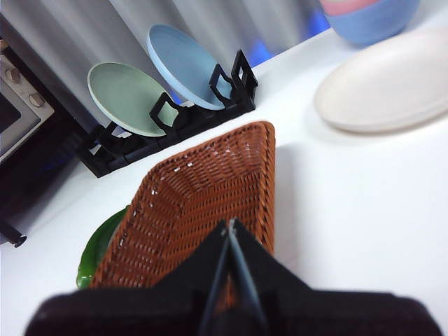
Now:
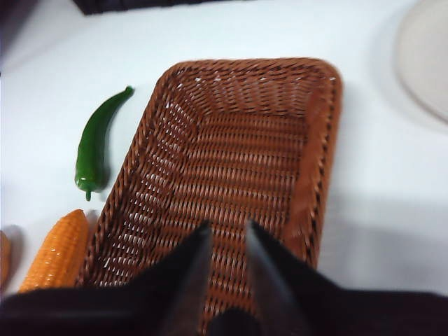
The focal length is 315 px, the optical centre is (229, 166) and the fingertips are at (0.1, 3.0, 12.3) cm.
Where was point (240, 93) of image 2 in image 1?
[209, 170]
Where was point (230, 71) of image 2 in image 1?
[196, 153]
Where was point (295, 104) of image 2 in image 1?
[252, 161]
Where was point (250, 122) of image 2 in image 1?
[222, 188]
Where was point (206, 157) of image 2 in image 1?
[188, 223]
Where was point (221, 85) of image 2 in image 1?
[193, 168]
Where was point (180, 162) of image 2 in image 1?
[167, 234]
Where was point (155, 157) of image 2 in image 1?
[143, 230]
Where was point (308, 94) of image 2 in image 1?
[257, 149]
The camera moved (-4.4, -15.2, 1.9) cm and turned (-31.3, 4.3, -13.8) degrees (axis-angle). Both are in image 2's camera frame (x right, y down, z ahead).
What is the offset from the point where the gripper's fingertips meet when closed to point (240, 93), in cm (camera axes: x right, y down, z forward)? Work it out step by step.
Match in image 1: (209, 170)
Lens distortion: small
With the camera's turn undone = (209, 170) rotated by (31.3, -4.3, 13.8) degrees = (203, -29)
Parallax in y = -29 - 93 = -122 px
Pixels from centre = -29 - 166 = -195 px
Depth = (focal length * move down - pixels from centre * move ahead) / parallax = (315 * (-15.2) - (-195) * 1.9) / (-122) = (-4788 - (-370.5)) / (-122) = -4417.5 / (-122) = 36.2 cm
Right of the camera = (x - centre x) * depth / focal length = (240 - 229) * 36.2 / 315 = 1.3 cm
Down from the camera = (y - centre y) * depth / focal length = (93 - 166) * 36.2 / 315 = -8.4 cm
From the fingertips = (right, down, depth) - fingertips = (1.3, -8.4, 36.2) - (0.1, 3.0, 12.3) = (1.2, -11.4, 23.9) cm
Would closing now pinch that exact spot? no
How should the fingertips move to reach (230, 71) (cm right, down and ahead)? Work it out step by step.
Match in image 1: (196, 153)
Lens distortion: small
With the camera's turn undone = (196, 153) rotated by (31.3, -4.3, 13.8) degrees = (191, -57)
Parallax in y = -57 - 71 = -128 px
Pixels from centre = -57 - 166 = -223 px
Depth = (focal length * move down - pixels from centre * move ahead) / parallax = (315 * (-15.2) - (-223) * 1.9) / (-128) = (-4788 - (-423.7)) / (-128) = -4364.3 / (-128) = 34.1 cm
Right of the camera = (x - centre x) * depth / focal length = (230 - 229) * 34.1 / 315 = 0.1 cm
Down from the camera = (y - centre y) * depth / focal length = (71 - 166) * 34.1 / 315 = -10.3 cm
From the fingertips = (right, down, depth) - fingertips = (0.1, -10.3, 34.1) - (0.1, 3.0, 12.3) = (0.0, -13.3, 21.8) cm
Would closing now pinch that exact spot? no
